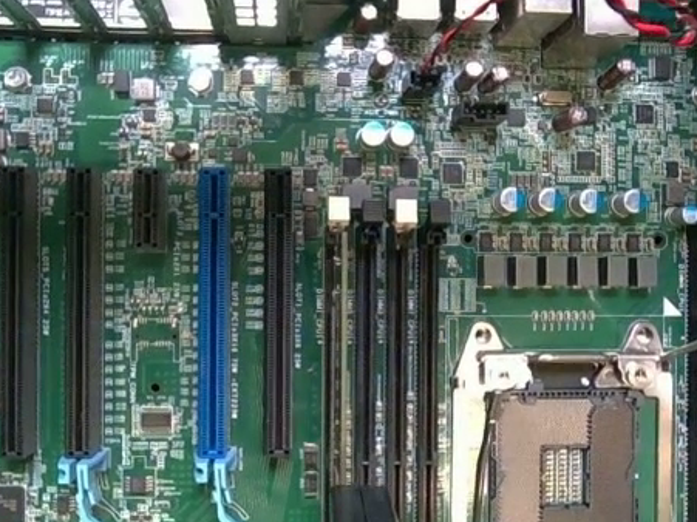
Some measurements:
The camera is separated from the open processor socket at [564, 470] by 21 cm.
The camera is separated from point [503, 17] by 20 cm.
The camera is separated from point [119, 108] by 19 cm.
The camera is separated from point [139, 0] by 17 cm.
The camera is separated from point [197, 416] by 19 cm.
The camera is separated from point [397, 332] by 20 cm.
